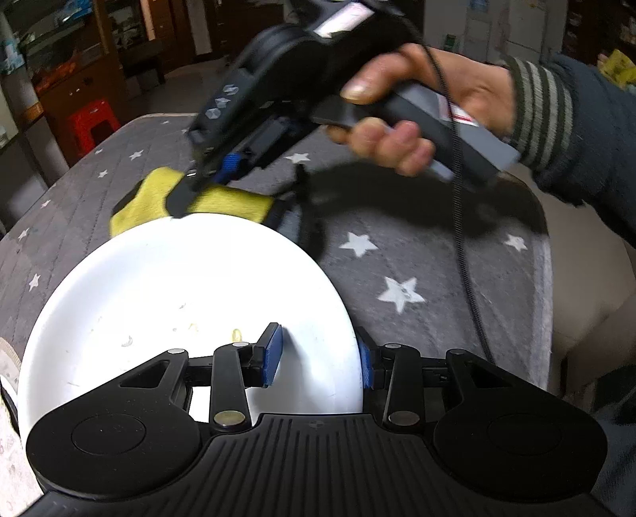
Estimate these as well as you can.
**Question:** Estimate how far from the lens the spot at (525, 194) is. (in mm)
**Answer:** 256mm

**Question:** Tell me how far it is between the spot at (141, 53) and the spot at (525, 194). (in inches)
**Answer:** 185.3in

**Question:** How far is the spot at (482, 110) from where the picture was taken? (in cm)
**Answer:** 14.5cm

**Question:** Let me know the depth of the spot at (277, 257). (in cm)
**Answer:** 15.5cm

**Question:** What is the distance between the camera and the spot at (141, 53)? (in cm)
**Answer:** 285.9cm

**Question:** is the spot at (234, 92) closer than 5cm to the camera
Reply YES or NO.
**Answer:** NO

